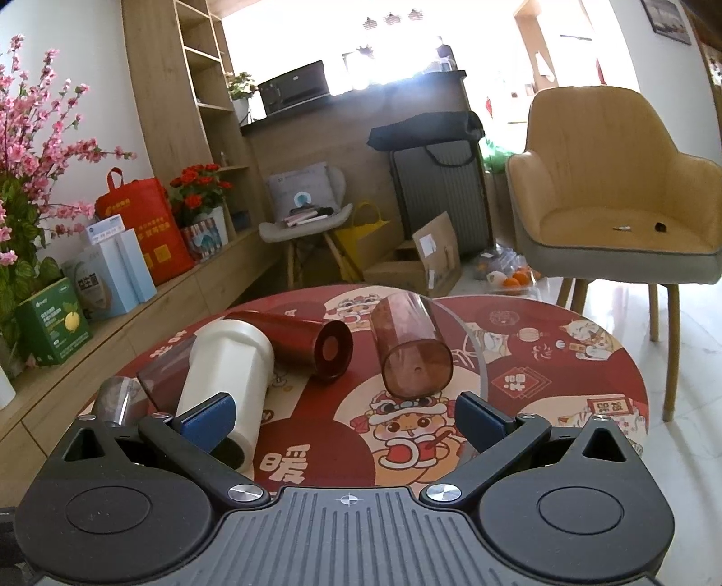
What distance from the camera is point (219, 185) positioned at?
1374mm

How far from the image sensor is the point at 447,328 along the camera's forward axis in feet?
1.25

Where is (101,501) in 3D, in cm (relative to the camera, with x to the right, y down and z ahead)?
(-4.6, 3.5, 4.3)

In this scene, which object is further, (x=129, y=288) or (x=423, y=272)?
(x=423, y=272)

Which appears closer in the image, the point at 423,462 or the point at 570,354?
the point at 423,462

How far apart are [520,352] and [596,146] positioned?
775 mm

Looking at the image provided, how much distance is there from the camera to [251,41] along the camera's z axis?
2372 millimetres

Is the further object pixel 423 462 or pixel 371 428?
pixel 371 428

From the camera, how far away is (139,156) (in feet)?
4.53

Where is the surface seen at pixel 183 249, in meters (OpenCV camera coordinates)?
(-0.629, -0.250, 1.161)

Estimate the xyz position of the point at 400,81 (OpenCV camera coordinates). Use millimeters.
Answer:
(285, -1282, 1511)

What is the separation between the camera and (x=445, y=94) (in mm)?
1529

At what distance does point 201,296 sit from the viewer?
1.25 meters

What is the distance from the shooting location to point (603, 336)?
0.37 metres

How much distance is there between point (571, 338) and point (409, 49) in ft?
10.75

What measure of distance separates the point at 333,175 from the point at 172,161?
888mm

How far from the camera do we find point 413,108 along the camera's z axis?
62.94 inches

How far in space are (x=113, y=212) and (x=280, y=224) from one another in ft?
2.68

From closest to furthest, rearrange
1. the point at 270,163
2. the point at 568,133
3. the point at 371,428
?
the point at 371,428 → the point at 568,133 → the point at 270,163

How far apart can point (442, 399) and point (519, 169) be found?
0.58m

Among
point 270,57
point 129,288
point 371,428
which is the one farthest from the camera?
point 270,57

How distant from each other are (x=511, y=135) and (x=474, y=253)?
2492mm

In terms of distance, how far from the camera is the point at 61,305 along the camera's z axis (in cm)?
64.9
